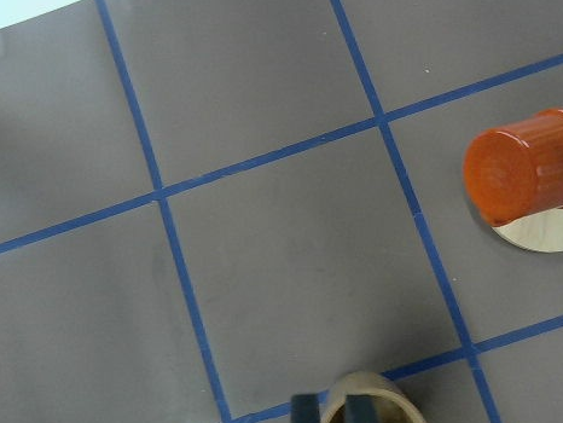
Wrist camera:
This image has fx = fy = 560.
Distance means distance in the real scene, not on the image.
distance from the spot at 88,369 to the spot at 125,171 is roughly 20.3 centimetres
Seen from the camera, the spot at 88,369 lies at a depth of 55.6 centimetres.
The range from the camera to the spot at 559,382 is 50.2 centimetres.
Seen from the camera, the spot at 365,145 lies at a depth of 56.2 centimetres.
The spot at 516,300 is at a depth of 51.9 centimetres.
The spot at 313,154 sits 56.7 centimetres from the camera.
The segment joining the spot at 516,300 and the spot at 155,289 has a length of 35.1 centimetres.
